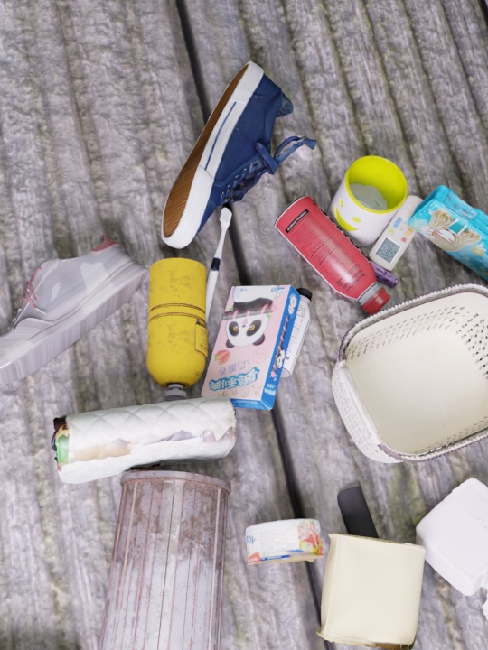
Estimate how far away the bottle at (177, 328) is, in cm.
99.6
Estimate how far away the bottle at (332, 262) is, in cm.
107.9
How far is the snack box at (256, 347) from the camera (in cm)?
100.7
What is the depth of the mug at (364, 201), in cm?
109.1
